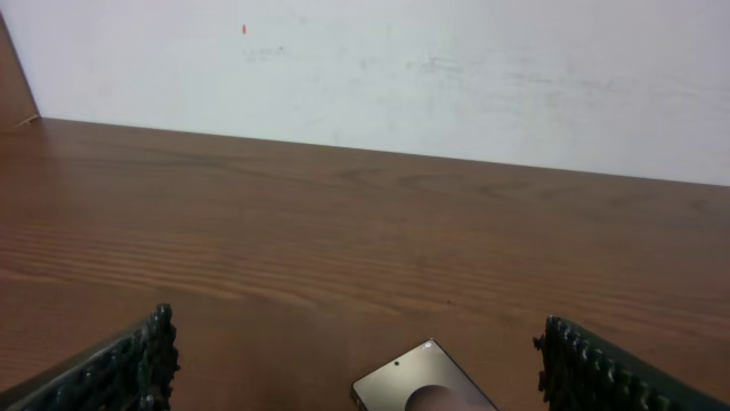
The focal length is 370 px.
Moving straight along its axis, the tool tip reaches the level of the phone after 10.5 centimetres.
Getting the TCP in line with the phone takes 3.6 centimetres to the right and 15.0 centimetres down.
